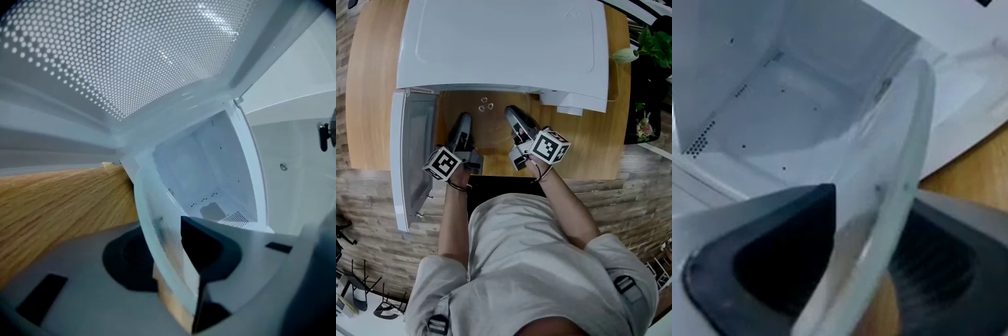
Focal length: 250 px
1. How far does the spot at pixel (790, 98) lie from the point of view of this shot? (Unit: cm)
39.6cm
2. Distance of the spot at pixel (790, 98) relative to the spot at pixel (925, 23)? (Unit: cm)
33.7cm
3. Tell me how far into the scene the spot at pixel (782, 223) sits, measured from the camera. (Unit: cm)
8.6cm
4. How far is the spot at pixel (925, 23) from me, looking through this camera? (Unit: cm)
8.4cm
